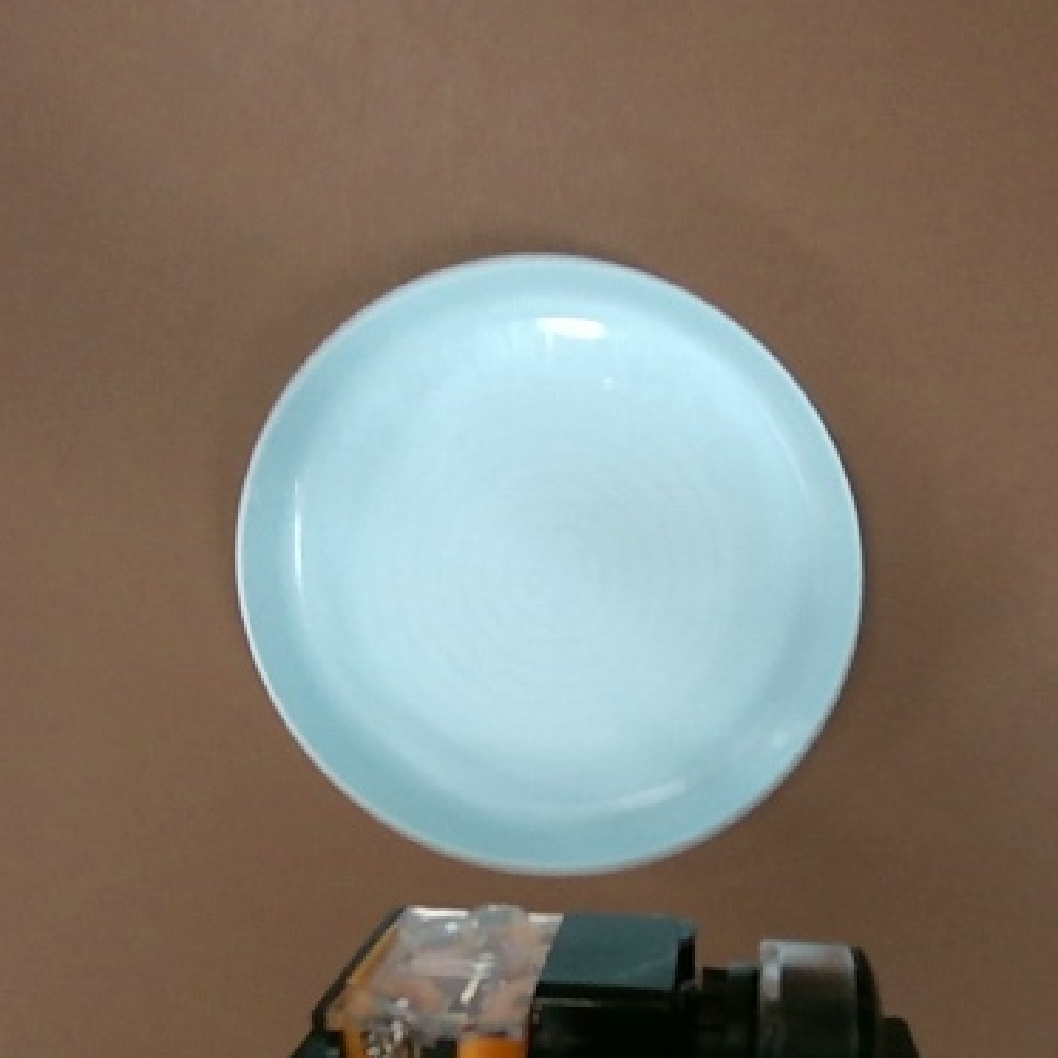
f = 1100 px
1. How wide should I open the fingers to get around the light blue plate? No need to be exact.
Around 184 mm
2. For this image, determine the depth of the light blue plate. No need to be exact.
Around 339 mm
